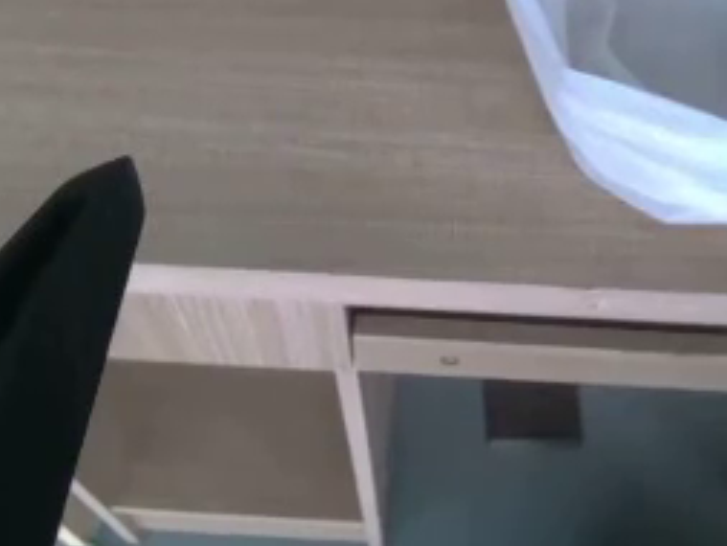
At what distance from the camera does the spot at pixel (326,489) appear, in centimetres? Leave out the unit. 97.2
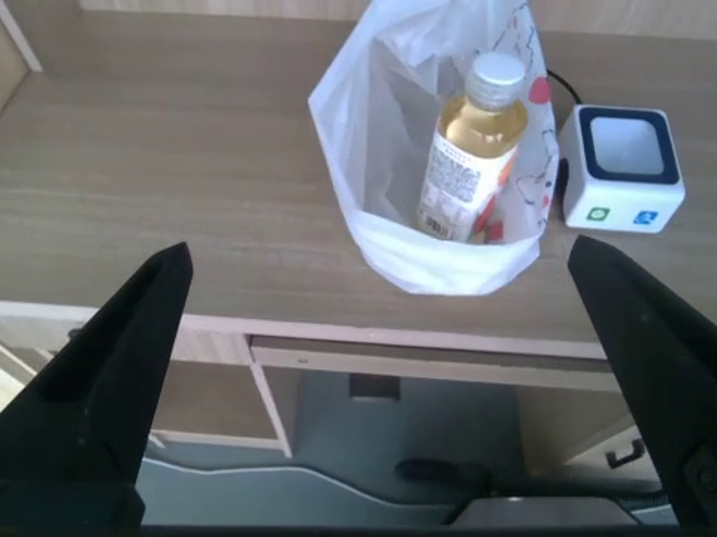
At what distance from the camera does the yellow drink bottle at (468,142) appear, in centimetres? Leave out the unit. 37.0
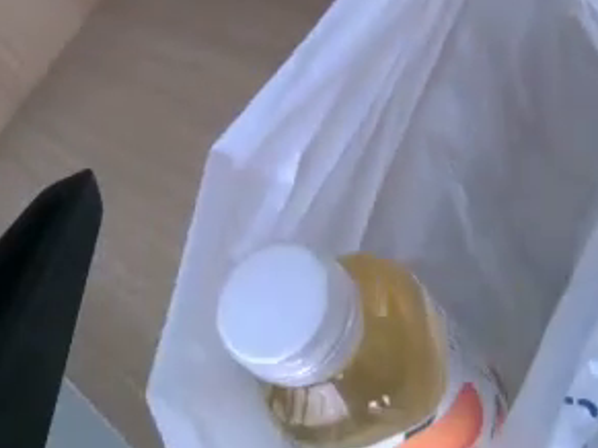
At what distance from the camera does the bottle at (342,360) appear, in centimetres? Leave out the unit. 19.2
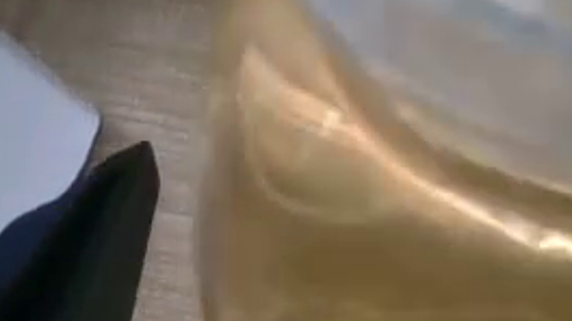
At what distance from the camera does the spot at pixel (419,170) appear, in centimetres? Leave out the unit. 17.6
